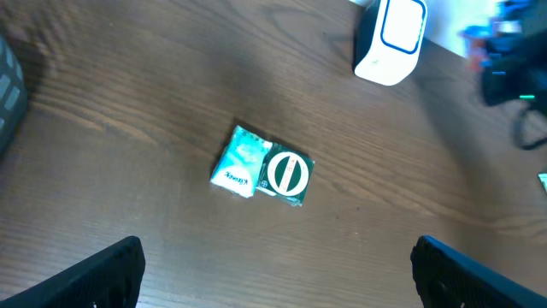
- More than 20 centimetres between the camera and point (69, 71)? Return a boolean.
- true
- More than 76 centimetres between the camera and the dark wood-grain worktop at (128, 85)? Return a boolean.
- false
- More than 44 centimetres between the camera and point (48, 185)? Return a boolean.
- false
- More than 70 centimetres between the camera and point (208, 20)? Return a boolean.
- false
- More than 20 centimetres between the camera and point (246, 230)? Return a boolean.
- true
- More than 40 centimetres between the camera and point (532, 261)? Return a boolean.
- true
